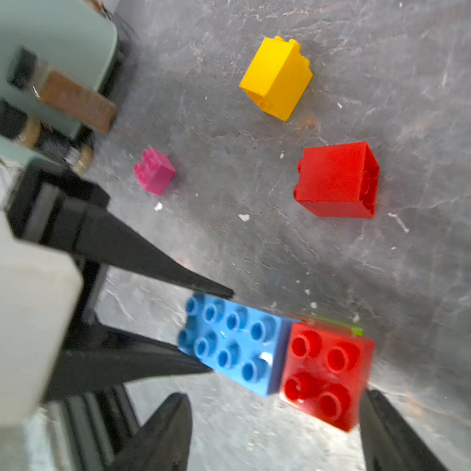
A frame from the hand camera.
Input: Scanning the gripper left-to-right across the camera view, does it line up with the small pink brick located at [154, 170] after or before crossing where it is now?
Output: before
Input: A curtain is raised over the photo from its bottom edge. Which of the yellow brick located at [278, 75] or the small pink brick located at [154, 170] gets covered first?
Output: the small pink brick
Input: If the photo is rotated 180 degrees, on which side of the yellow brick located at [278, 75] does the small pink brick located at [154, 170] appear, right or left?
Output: right
